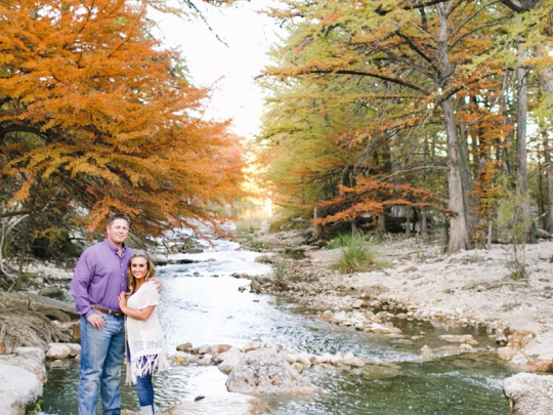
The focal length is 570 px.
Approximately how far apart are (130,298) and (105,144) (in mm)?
3038

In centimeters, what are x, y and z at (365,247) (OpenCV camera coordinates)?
(258, 115, 1667)

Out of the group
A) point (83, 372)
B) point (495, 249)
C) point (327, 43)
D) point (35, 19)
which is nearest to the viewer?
point (83, 372)

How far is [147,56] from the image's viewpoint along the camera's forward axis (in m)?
6.98

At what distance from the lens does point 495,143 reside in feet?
71.3

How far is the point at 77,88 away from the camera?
6122mm

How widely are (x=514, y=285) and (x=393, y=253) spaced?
8047mm

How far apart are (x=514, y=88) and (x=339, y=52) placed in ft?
14.5

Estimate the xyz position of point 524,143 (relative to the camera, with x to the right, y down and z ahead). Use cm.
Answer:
(747, -191, 1697)

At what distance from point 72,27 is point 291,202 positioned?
17921 millimetres

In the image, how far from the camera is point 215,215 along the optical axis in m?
7.68

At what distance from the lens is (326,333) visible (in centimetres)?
908

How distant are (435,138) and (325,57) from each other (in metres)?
10.9

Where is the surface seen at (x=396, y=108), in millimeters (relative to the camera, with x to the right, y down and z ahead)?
(3870, -3194, 18221)

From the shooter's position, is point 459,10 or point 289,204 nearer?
point 459,10

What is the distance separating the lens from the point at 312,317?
1048 centimetres

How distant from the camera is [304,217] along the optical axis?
26.6 m

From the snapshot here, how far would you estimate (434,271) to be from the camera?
14.0 m

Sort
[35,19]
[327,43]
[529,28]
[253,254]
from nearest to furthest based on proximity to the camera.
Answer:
[35,19], [529,28], [327,43], [253,254]

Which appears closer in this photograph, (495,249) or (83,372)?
(83,372)

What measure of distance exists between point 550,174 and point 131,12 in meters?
17.4

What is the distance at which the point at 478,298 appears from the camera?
10.9m

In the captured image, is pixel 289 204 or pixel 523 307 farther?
pixel 289 204
